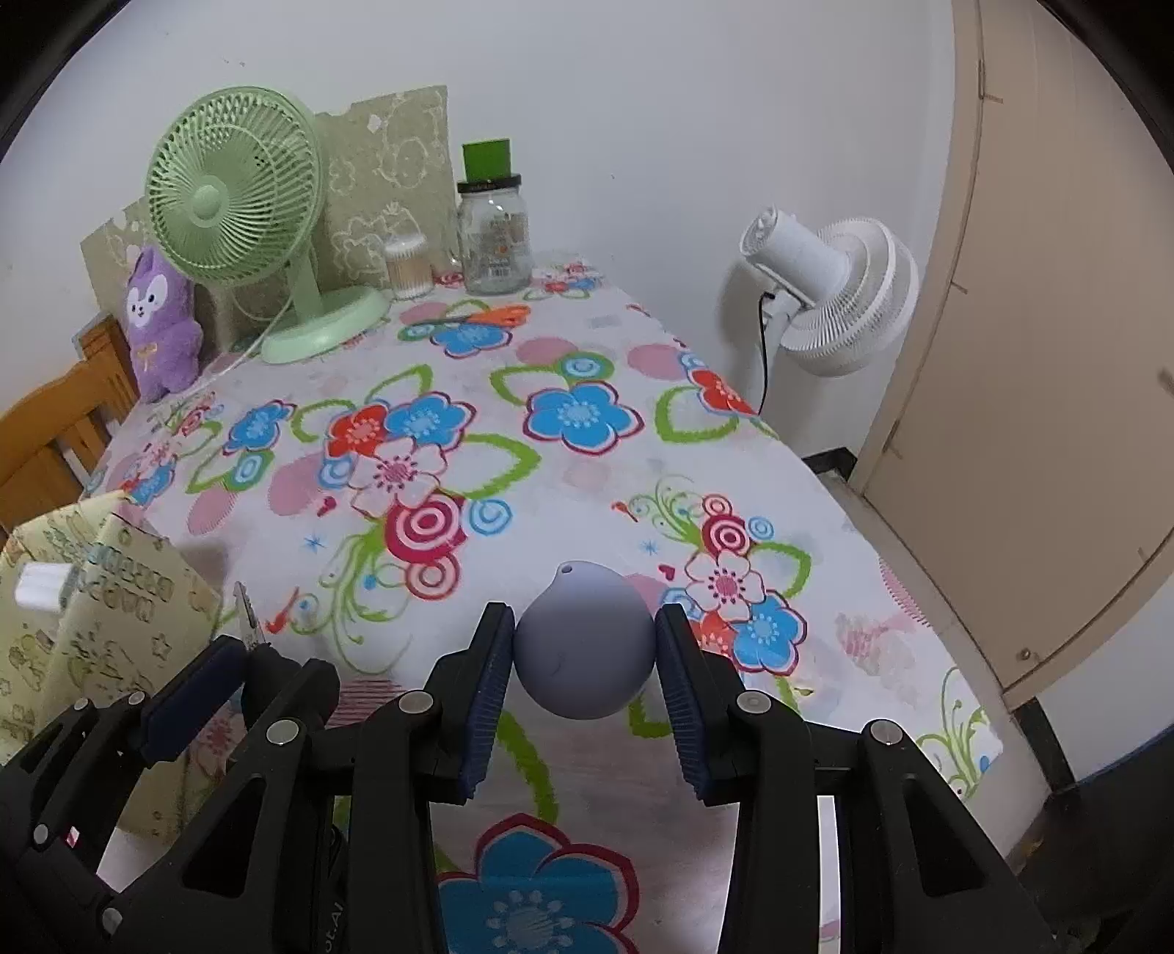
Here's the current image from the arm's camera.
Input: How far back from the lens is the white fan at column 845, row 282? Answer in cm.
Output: 52 cm.
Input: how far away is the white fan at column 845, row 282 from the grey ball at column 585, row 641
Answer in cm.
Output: Straight line: 67 cm.
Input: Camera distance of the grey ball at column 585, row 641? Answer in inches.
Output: Somewhere near 4 in.
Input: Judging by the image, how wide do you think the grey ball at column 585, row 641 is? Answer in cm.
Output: 4 cm or so.
